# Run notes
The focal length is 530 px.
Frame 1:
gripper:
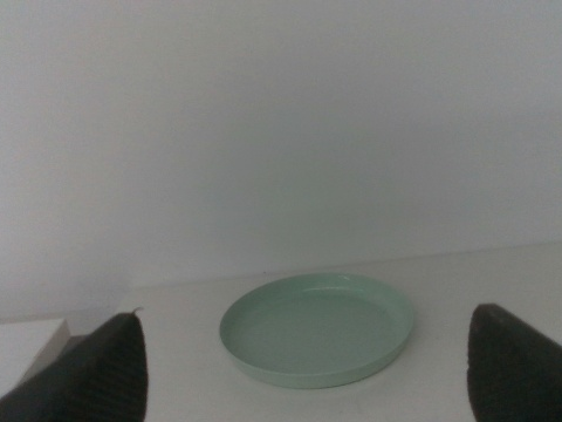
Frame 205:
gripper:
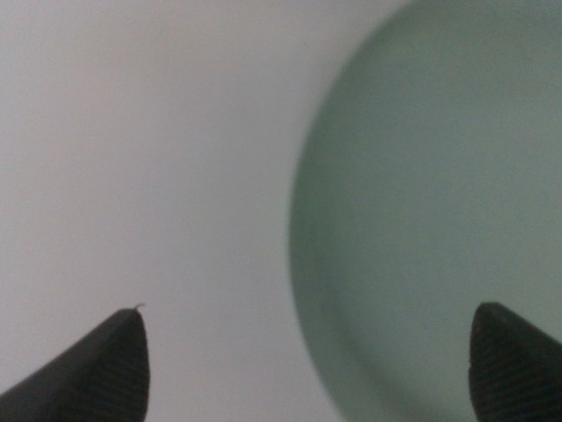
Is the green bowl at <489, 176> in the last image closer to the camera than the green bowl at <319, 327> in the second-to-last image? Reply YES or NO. YES.
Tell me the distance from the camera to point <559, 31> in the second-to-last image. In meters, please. 0.587
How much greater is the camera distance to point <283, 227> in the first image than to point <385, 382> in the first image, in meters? 0.216
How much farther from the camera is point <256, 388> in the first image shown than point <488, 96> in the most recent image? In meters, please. 0.265
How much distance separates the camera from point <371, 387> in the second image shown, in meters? 0.189
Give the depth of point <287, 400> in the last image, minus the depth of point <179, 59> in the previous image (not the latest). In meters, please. -0.399
